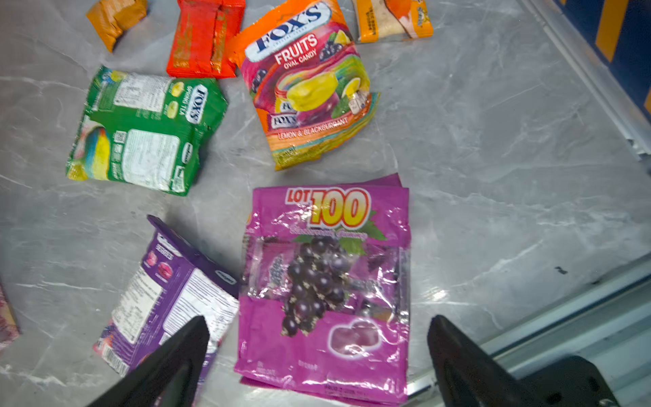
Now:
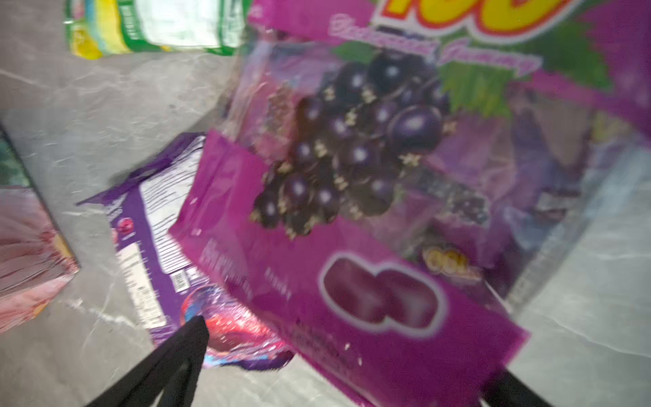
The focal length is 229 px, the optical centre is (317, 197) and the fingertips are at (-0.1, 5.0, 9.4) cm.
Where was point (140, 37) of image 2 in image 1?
[120, 178]
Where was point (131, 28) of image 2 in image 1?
[115, 173]
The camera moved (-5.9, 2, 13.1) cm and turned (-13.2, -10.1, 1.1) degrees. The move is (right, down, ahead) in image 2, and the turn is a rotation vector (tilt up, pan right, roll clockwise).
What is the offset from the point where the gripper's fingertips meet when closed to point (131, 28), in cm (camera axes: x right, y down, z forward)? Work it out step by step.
In image 1: (115, 173)
Lens distortion: small
Without the rotation = (115, 173) rotated by (13.2, 10.1, -1.1) degrees = (170, 127)
Parallax in y = 127 - 28 = 99 px
Pixels from centre = 127 - 197 = -70 px
Depth = (focal length * move down - pixels from centre * move ahead) / parallax = (229 * 2 - (-70) * 13.1) / 99 = (458 - (-917)) / 99 = 1375 / 99 = 13.9 cm
Right of the camera ~ -11.3 cm
Down from the camera ~ -9.6 cm
Offset = (right, down, depth) - fingertips = (-11.3, -9.6, 13.9) - (-0.1, 5.0, 9.4) = (-11.2, -14.6, 4.5) cm
Between the fingers? no
